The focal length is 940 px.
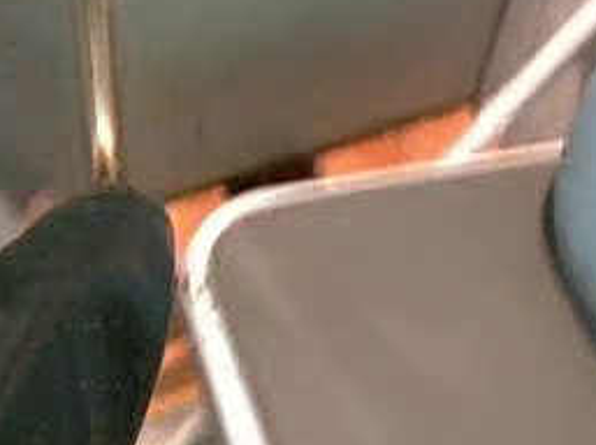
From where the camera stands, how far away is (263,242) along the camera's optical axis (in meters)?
0.567

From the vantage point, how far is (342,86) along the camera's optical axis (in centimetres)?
85.2

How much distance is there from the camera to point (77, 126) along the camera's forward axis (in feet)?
2.444

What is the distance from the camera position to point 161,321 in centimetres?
9.9

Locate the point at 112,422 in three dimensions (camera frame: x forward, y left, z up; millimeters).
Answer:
(86, 16, -18)

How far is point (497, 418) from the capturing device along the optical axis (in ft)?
1.626

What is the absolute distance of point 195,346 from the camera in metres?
0.517

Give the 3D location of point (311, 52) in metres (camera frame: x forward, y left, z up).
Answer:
(0.815, -0.014, 0.149)

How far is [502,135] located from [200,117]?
0.271 metres

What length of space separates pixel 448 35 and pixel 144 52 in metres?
0.304

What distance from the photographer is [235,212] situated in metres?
0.581

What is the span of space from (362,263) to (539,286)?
10.9 cm

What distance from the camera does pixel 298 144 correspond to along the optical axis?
34.53 inches

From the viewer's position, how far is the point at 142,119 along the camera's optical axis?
0.775m

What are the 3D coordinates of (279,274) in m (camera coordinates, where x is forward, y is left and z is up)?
(0.549, 0.009, -0.030)
